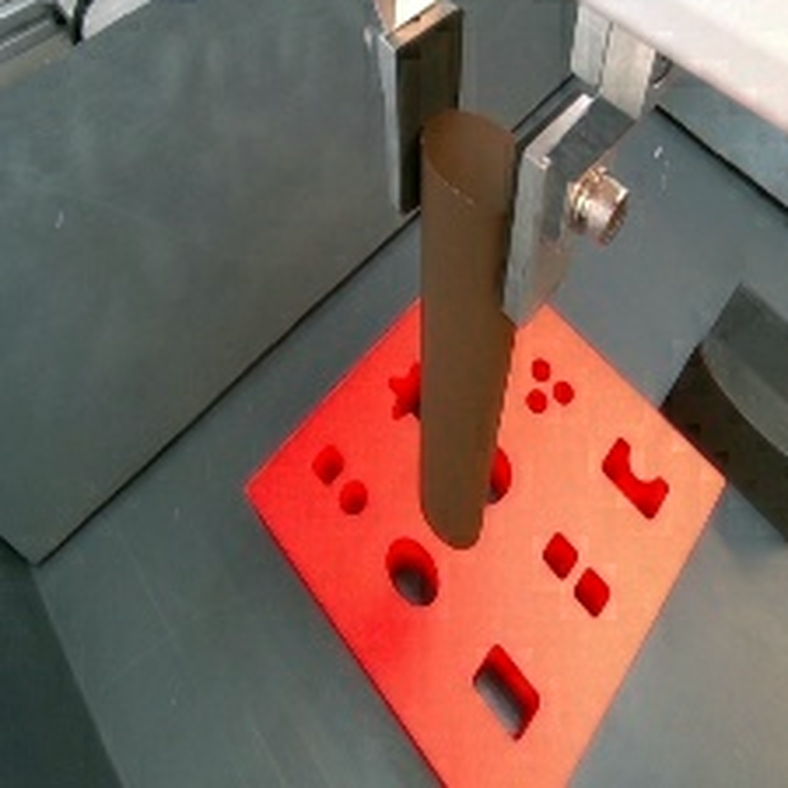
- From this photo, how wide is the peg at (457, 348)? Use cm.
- 3.0 centimetres
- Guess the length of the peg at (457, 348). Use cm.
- 16.0 centimetres
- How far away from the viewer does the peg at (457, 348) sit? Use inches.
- 6.8 inches
